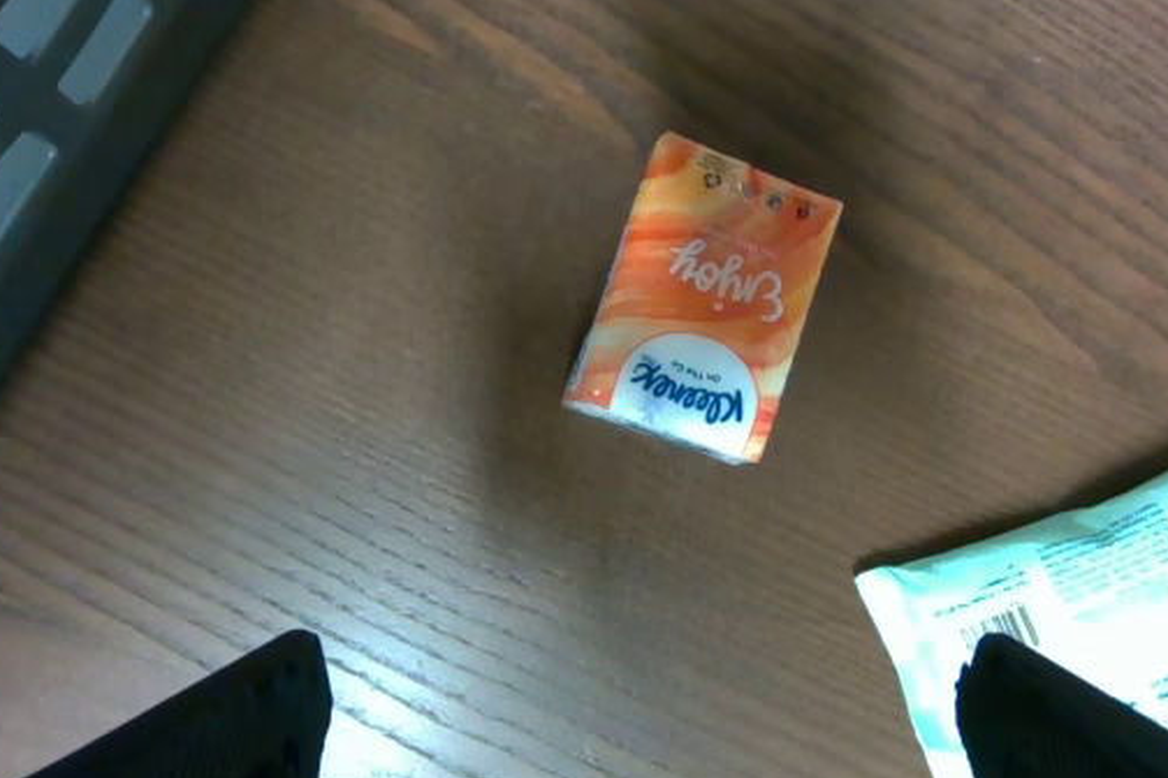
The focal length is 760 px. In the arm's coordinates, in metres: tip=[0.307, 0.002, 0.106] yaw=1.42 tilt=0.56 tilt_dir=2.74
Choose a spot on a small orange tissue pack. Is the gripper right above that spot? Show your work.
Small orange tissue pack: pixel (717, 267)
Going straight down, the gripper lands at: (568, 563)
Offset right in the picture: about 0.034 m
Offset up in the picture: about 0.078 m
Picture right, in the arm's axes = (cos(yaw), sin(yaw)) = (cos(1.42), sin(1.42)) = (0.150, 0.989)
Picture up, in the arm's axes = (-sin(yaw), cos(yaw)) = (-0.989, 0.150)
Move = offset right * picture right + offset up * picture up = 0.034 * (0.150, 0.989) + 0.078 * (-0.989, 0.150) = (-0.072, 0.045) m
Target = tip + move = (0.307, 0.002) + (-0.072, 0.045) = (0.235, 0.047) m
Length of the move = sqrt((-0.072)^2 + 0.045^2) = 0.085 m
Lined up (within 0.02 m)? 0.085 >= 0.02, so no
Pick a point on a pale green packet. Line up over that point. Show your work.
Pale green packet: pixel (1145, 584)
Going straight down, the gripper lands at: (568, 563)
Offset right in the picture: about 0.159 m
Offset up in the picture: about -0.005 m
Picture right, in the arm's axes = (cos(yaw), sin(yaw)) = (cos(1.42), sin(1.42)) = (0.150, 0.989)
Picture up, in the arm's axes = (-sin(yaw), cos(yaw)) = (-0.989, 0.150)
Move = offset right * picture right + offset up * picture up = 0.159 * (0.150, 0.989) + (-0.005) * (-0.989, 0.150) = (0.029, 0.157) m
Target = tip + move = (0.307, 0.002) + (0.029, 0.157) = (0.336, 0.159) m
Length of the move = sqrt(0.029^2 + 0.157^2) = 0.160 m
Lined up before the move (within 0.02 m)? 0.160 >= 0.02, so no
